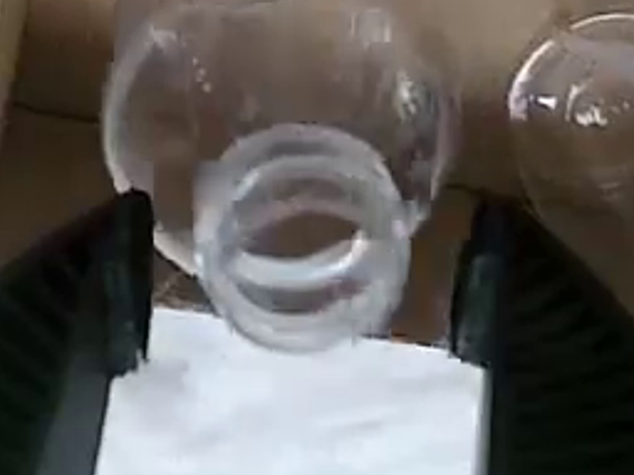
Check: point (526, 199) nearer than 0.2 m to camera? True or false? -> false
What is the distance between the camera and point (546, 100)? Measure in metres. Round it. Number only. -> 0.23
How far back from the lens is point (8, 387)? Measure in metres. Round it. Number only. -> 0.10
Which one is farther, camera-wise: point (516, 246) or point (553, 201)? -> point (553, 201)
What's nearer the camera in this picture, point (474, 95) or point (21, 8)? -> point (21, 8)
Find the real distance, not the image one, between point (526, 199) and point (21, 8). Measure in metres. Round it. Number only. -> 0.11
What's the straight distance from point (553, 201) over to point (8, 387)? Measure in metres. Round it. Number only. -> 0.16
